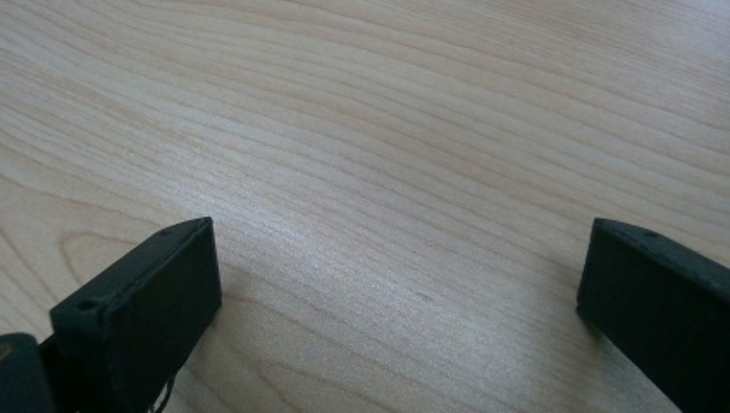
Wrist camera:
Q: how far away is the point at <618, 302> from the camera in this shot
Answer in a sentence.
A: The camera is separated from the point at <618, 302> by 74 millimeters.
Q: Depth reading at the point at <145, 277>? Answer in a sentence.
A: The point at <145, 277> is at a depth of 61 millimeters.
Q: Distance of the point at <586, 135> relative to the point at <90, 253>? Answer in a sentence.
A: The actual distance between the point at <90, 253> and the point at <586, 135> is close to 154 millimeters.
